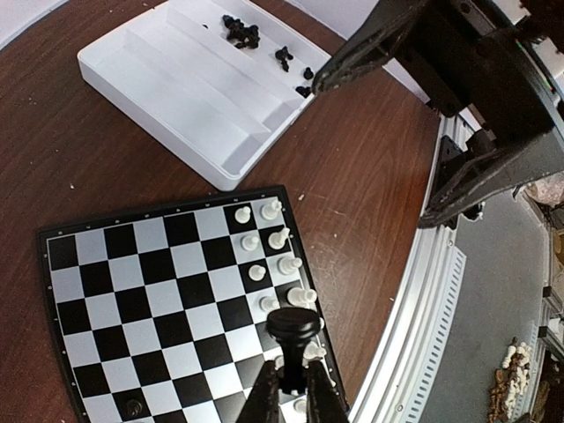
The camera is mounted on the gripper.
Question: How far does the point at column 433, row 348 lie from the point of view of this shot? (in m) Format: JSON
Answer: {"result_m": 0.380}

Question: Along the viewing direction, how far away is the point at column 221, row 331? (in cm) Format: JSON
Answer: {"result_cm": 27.2}

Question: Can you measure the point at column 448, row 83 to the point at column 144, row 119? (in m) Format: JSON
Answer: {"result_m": 0.298}

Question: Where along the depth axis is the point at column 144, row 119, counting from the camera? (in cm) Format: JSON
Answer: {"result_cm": 29.3}

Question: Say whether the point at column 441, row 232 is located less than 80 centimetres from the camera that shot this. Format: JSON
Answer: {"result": true}

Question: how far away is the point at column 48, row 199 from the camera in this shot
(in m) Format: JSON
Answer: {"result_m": 0.250}

